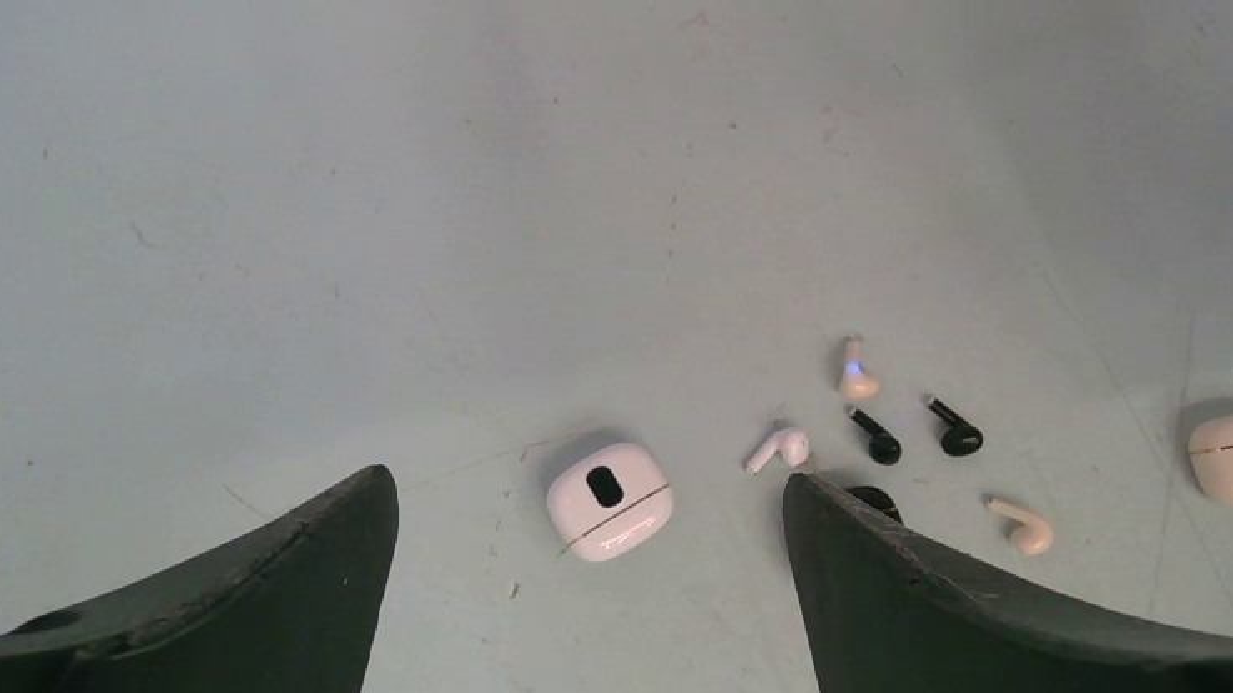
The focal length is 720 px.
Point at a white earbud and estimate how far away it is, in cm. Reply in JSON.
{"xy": [788, 443], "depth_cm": 33.8}
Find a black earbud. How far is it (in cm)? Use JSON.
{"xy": [886, 451], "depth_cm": 34.0}
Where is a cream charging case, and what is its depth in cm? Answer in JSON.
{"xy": [611, 496], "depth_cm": 31.6}
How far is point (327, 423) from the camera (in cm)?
34.3
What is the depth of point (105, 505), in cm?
33.0
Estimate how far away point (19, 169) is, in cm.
37.1
